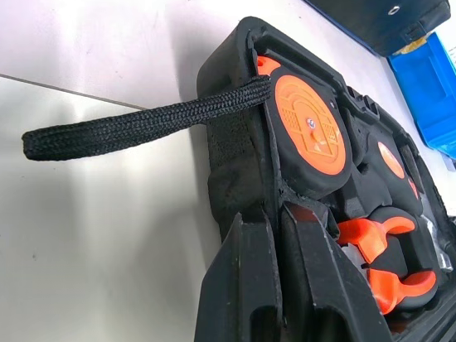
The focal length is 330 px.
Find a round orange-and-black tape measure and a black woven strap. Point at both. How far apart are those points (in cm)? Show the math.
Round orange-and-black tape measure: pixel (310, 127), depth ≈ 13.0 cm
Black woven strap: pixel (129, 127), depth ≈ 7.7 cm
Gap in the image plane ≈ 5.4 cm
Depth gap = 13.0 − 7.7 = 5.3 cm
Total distance = √(gap in the image plane² + depth gap²) = √(5.4² + 5.3²) = 7.6 cm
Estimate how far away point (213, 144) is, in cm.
11.9
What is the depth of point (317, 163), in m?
0.124
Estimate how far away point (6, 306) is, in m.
0.070
